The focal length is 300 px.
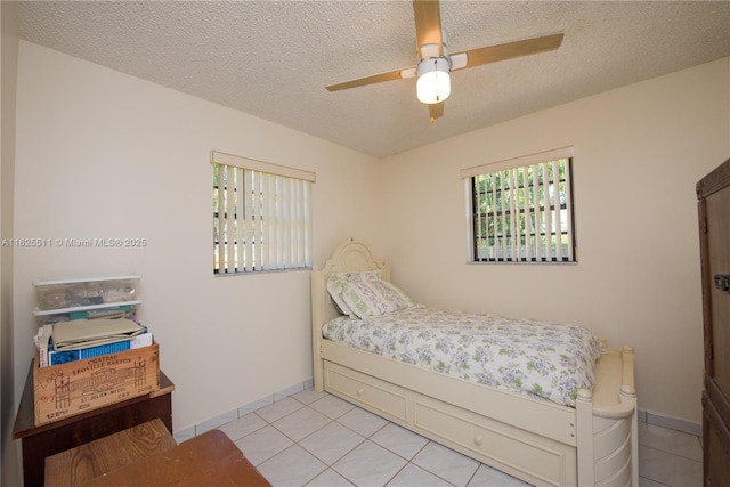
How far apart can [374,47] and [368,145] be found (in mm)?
1582

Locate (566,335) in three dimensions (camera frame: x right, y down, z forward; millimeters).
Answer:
(1285, 590, 1944)

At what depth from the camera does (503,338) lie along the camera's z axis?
1.95 meters

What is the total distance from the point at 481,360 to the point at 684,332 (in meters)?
1.50

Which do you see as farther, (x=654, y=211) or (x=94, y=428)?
(x=654, y=211)

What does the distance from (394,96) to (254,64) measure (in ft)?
3.22

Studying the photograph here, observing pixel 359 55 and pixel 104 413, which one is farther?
pixel 359 55

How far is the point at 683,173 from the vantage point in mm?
2064

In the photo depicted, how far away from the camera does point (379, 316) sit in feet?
8.71

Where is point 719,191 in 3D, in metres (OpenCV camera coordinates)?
(1.25, -0.19, 1.08)

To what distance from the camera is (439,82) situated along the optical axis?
1346 millimetres

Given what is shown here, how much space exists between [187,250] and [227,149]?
0.83 metres

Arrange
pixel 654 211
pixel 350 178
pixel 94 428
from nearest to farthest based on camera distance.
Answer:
pixel 94 428
pixel 654 211
pixel 350 178

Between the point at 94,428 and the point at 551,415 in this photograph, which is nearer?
the point at 94,428

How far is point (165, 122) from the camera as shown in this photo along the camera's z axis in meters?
2.09

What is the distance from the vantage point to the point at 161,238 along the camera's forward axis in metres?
2.05

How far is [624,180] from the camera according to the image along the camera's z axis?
2.26 m

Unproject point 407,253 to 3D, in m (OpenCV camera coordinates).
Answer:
(0.50, 0.12, 3.53)

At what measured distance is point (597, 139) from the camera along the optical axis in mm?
2354

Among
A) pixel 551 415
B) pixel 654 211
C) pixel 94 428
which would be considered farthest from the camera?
pixel 654 211

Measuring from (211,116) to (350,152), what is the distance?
1.50 metres

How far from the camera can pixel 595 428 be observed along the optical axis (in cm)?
143

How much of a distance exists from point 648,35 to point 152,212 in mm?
3155
